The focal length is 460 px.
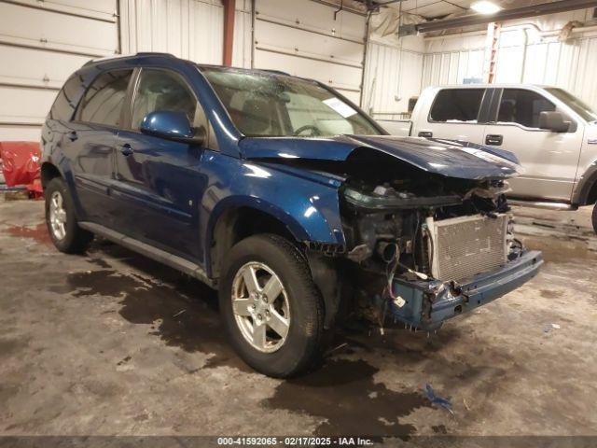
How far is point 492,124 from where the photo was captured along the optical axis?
257 inches

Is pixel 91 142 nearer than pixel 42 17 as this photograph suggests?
Yes

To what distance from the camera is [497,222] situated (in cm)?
269

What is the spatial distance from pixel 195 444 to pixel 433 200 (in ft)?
5.12

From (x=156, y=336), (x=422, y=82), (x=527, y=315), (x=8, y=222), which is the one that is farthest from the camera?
(x=422, y=82)

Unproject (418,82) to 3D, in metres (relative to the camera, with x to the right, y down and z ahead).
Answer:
(3.84, -4.53, 14.87)

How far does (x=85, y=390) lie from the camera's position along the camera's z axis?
228 centimetres

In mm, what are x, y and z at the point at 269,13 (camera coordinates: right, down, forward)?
(-670, -4799, 10594)

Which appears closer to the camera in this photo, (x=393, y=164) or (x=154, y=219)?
(x=393, y=164)

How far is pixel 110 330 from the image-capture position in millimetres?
2936

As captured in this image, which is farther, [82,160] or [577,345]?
[82,160]

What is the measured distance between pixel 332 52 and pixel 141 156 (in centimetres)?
1003

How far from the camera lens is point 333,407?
223cm

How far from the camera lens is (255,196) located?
2.37 meters

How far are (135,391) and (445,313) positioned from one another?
154cm

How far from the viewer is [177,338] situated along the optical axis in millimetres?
2885

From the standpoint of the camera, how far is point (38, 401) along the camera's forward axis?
2172 millimetres

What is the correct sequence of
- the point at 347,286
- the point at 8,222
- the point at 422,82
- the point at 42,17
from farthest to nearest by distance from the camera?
1. the point at 422,82
2. the point at 42,17
3. the point at 8,222
4. the point at 347,286

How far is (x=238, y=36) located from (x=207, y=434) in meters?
9.66

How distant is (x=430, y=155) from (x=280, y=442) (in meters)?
1.47

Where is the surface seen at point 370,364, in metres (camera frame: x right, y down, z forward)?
(0.42, 0.81, 2.68)

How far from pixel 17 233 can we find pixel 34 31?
4.36 metres

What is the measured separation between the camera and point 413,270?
7.48ft
